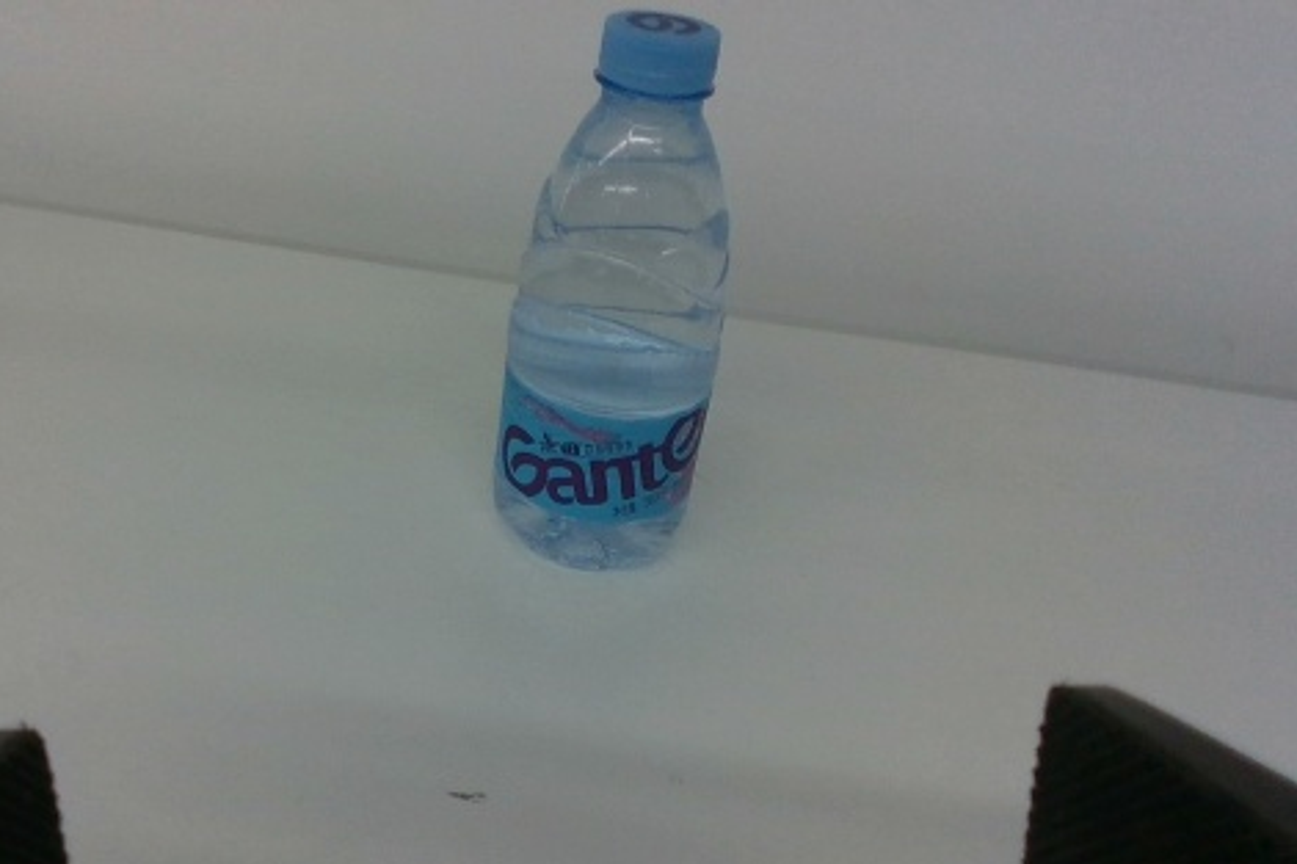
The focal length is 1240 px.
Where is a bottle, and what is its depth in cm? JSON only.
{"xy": [616, 318], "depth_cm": 34.2}
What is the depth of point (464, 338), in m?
0.528
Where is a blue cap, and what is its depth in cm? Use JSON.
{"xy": [658, 45], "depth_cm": 30.3}
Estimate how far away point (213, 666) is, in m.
0.345
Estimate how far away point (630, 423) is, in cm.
35.3
